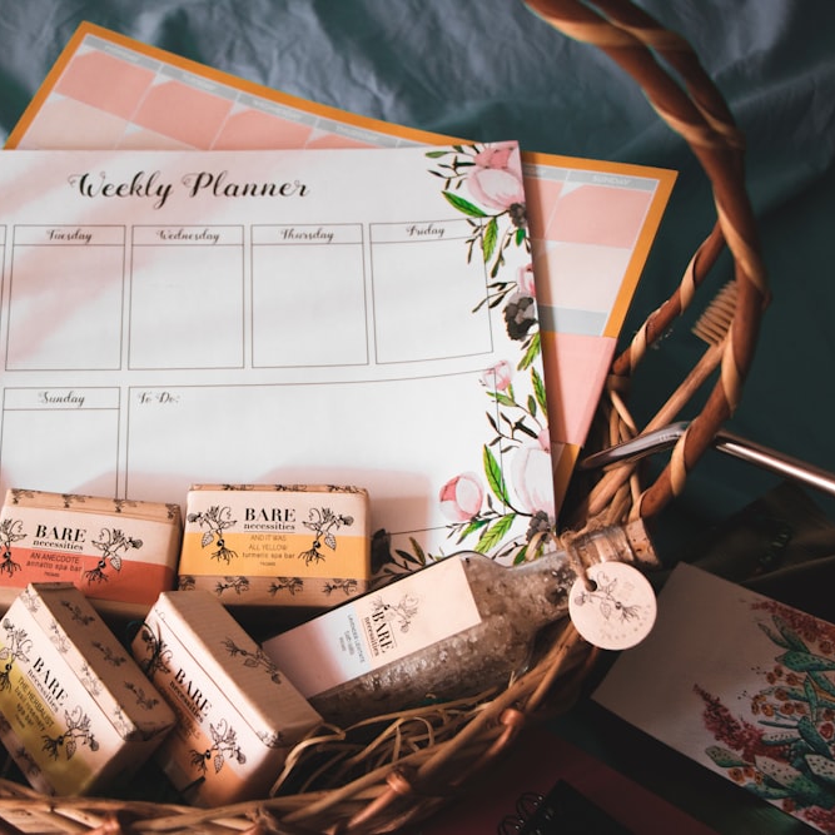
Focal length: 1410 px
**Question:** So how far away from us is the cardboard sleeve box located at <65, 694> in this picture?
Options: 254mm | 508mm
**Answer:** 508mm

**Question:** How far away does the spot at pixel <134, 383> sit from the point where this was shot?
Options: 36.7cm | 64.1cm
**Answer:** 64.1cm

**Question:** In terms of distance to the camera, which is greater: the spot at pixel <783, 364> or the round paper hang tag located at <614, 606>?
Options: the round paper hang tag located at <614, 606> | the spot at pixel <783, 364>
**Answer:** the spot at pixel <783, 364>

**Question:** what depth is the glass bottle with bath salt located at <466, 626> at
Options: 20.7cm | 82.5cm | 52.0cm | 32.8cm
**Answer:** 52.0cm

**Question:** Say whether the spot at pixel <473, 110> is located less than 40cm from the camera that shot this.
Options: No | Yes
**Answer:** No

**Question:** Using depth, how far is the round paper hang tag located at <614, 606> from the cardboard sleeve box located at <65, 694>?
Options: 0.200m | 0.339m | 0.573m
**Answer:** 0.200m

